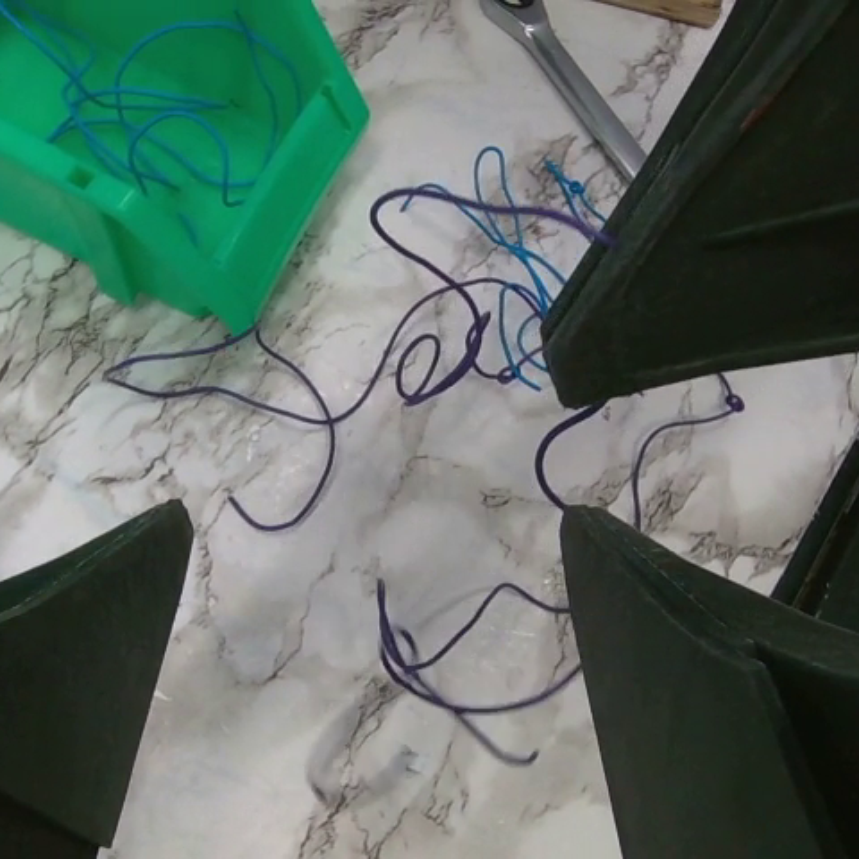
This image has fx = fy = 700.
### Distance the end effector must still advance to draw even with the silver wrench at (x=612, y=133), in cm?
Roughly 27.3cm.

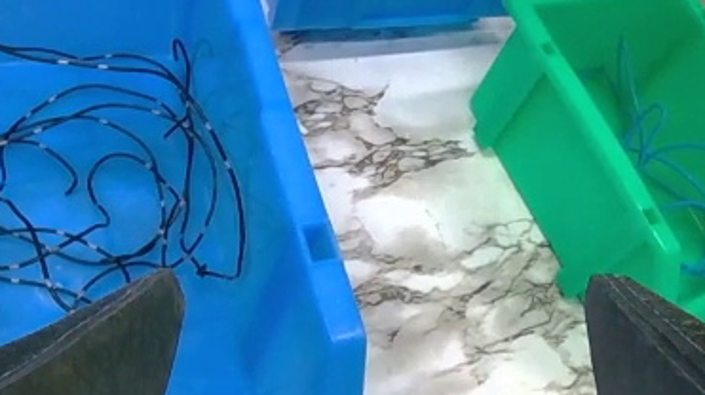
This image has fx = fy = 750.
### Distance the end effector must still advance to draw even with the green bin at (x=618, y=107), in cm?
Roughly 24.8cm.

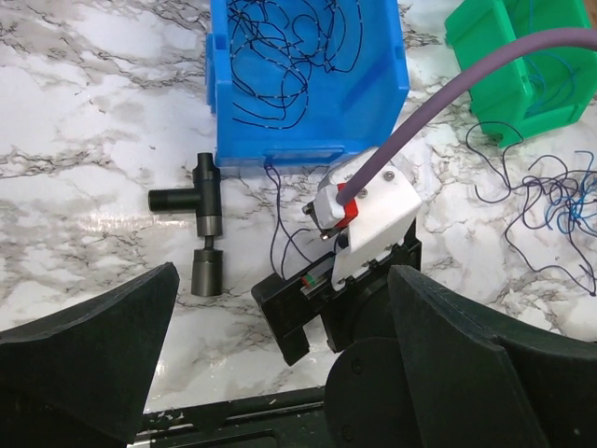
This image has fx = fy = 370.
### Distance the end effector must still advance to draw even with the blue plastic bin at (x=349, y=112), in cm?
Roughly 25.2cm.

